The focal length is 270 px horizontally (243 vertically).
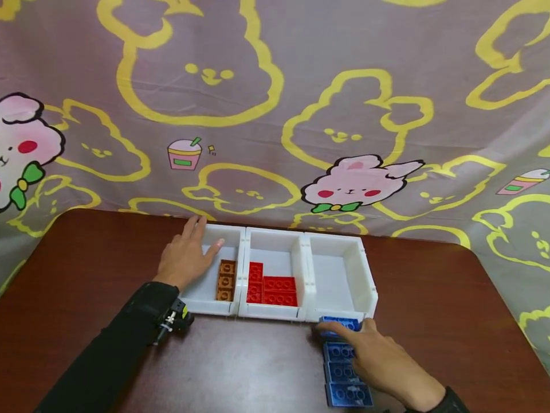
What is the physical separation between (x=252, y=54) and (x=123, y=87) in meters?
0.166

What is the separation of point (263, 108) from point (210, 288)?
0.375 m

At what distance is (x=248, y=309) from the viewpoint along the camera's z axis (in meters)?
0.479

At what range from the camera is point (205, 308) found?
18.85 inches

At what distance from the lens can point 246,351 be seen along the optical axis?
0.470m

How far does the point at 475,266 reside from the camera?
0.701m

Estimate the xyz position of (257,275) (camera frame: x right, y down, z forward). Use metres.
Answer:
(-0.037, 0.153, 0.548)

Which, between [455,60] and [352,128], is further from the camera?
[352,128]

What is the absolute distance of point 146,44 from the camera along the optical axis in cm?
29.1

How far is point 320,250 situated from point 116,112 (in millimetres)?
461

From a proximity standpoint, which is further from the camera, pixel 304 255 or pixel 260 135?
pixel 304 255

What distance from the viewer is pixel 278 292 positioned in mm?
536

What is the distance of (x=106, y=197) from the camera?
0.569 m

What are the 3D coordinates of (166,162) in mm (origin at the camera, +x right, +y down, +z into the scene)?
(-187, -84, 452)

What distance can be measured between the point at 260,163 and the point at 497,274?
0.614 meters

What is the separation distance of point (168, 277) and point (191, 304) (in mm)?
107

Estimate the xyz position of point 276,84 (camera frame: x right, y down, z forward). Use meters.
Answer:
(0.001, -0.167, 0.343)

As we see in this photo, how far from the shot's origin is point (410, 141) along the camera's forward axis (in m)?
0.434

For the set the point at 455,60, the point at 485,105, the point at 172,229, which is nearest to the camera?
the point at 455,60

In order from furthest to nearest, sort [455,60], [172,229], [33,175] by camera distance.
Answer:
[172,229] > [33,175] > [455,60]

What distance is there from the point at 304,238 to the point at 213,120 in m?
0.314

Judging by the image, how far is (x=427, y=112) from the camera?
391 mm

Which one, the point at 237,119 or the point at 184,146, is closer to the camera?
the point at 237,119
